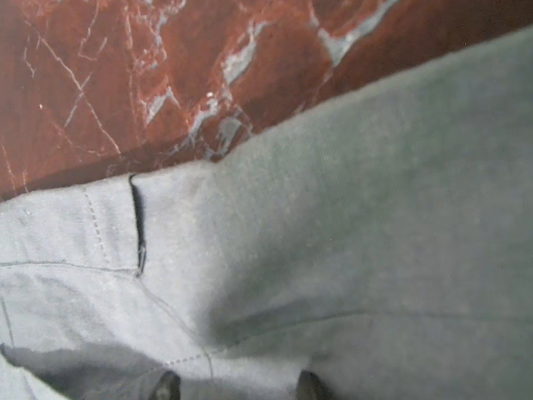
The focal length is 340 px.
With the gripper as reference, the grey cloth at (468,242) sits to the right.
